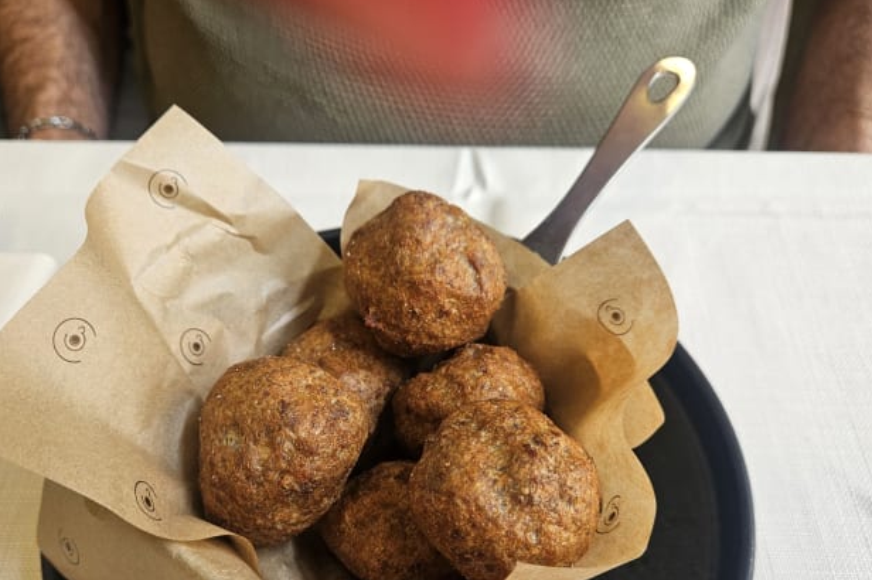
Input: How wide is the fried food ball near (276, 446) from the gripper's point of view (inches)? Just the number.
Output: 2.1
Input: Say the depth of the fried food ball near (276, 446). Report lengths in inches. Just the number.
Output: 15.8
